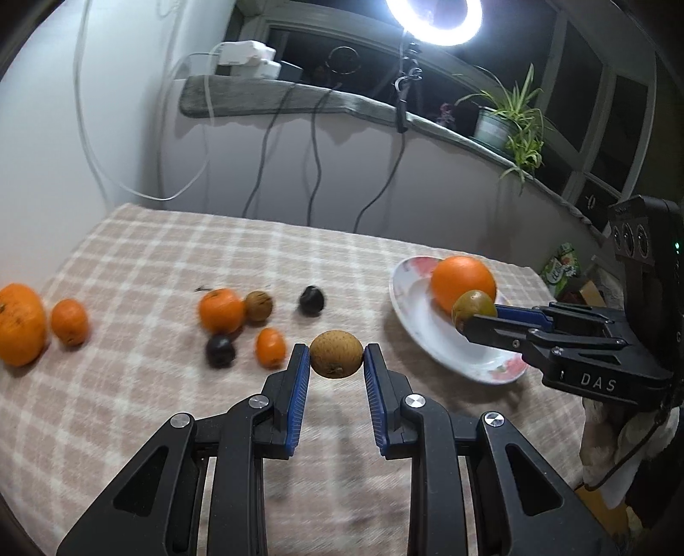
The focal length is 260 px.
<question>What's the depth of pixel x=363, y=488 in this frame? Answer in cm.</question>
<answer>12.7 cm</answer>
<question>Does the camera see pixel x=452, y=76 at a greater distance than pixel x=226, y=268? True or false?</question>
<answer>true</answer>
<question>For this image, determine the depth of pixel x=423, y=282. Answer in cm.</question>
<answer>28.9 cm</answer>
